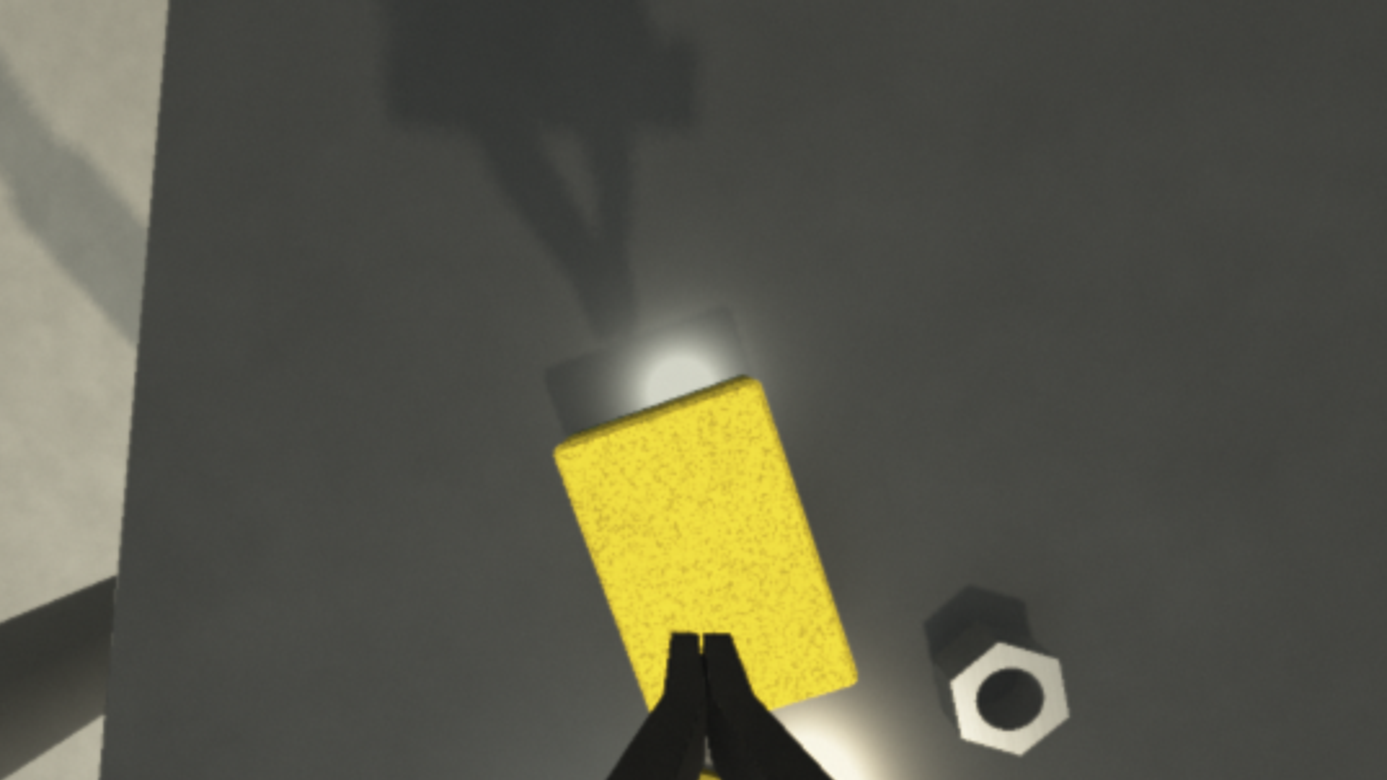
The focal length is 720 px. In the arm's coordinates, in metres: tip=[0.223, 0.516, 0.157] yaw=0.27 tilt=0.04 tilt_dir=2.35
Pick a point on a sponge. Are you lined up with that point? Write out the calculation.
Sponge: at (706, 541)
Where the gripper would land: (692, 566)
Gap right in the image ≈ 0.005 m
Gap up in the image ≈ 0.009 m
Image right, in the arm's axes = (cos(yaw), sin(yaw)) = (cos(0.27), sin(0.27)) = (0.964, 0.267)
Image up, in the arm's axes = (-sin(yaw), cos(yaw)) = (-0.267, 0.964)
Move = gap right × image right + gap up × image up = 0.005 × (0.964, 0.267) + 0.009 × (-0.267, 0.964) = (0.002, 0.010) m
Goal = tip + move = (0.223, 0.516) + (0.002, 0.010) = (0.225, 0.526) m
Length of the move = √(0.002² + 0.010²) = 0.010 m
Lined up (within 0.02 m)? 0.010 < 0.02, so yes
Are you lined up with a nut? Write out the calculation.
Nut: at (1013, 708)
Where the gripper would land: (692, 566)
Gap right in the image ≈ 0.123 m
Gap up in the image ≈ -0.062 m
Image right, in the arm's axes = (cos(yaw), sin(yaw)) = (cos(0.27), sin(0.27)) = (0.964, 0.267)
Image up, in the arm's axes = (-sin(yaw), cos(yaw)) = (-0.267, 0.964)
Move = gap right × image right + gap up × image up = 0.123 × (0.964, 0.267) + (-0.062) × (-0.267, 0.964) = (0.135, -0.027) m
Goal = tip + move = (0.223, 0.516) + (0.135, -0.027) = (0.358, 0.489) m
Length of the move = √(0.135² + (-0.027)²) = 0.138 m
Lined up (within 0.02 m)? 0.138 ≥ 0.02, so no
